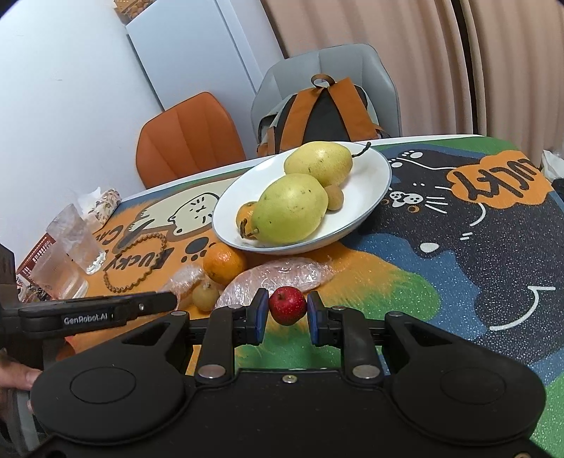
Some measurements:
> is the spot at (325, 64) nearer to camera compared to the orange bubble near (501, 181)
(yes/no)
no
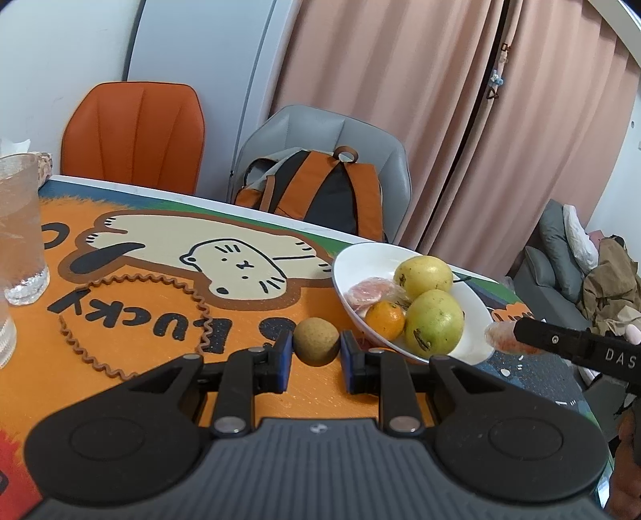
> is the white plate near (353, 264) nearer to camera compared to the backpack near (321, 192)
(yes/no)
yes
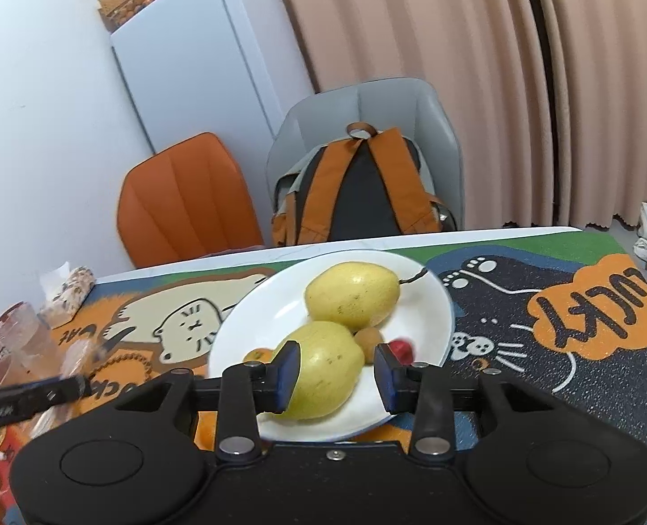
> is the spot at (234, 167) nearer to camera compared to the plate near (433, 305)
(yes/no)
no
